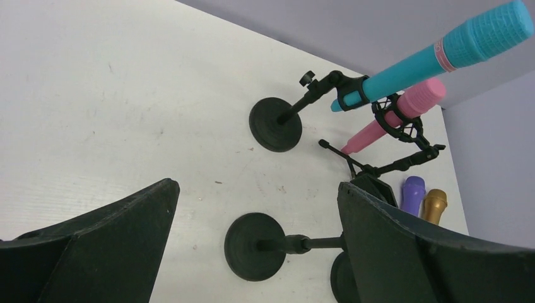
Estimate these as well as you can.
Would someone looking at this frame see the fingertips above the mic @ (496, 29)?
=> no
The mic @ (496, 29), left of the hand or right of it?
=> right
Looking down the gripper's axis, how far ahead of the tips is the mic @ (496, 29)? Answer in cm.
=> 16
